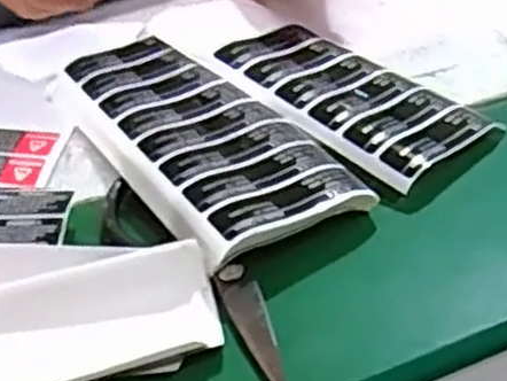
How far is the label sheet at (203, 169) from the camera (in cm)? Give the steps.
Edge pixels: (64, 69), (378, 201)
Actual span ≈ 19.7 cm
Span in the image = √((378 − 64)² + (201 − 69)²) = 341 px
Focal length ≈ 840 px
Distance from the camera = focal length × actual span ÷ span in the image = 840 × 19.7 ÷ 341 = 48.5 cm
